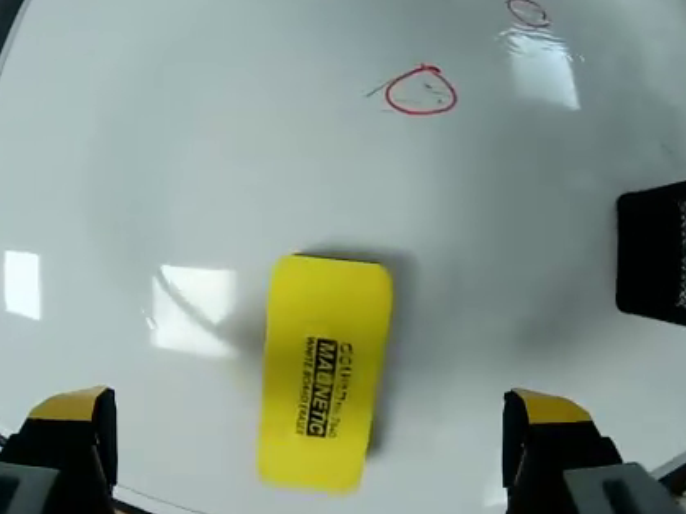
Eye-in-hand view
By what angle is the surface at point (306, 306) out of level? 5 degrees
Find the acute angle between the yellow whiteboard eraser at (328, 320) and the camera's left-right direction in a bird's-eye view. 84 degrees
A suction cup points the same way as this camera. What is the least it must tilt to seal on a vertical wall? 90 degrees
